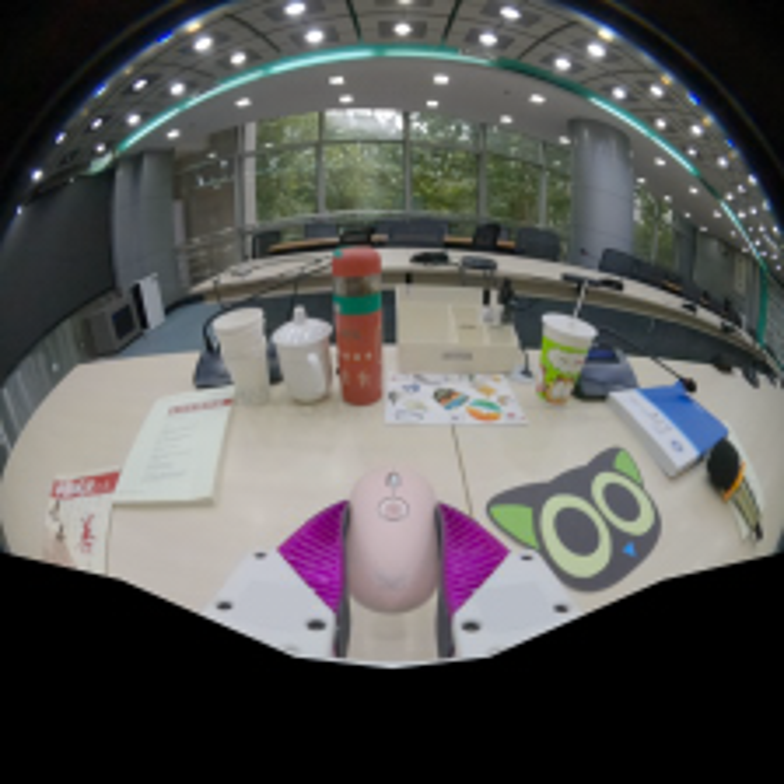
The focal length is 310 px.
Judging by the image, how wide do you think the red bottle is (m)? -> 0.06m
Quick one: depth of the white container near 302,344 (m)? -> 0.40m
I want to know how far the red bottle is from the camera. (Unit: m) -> 0.36m
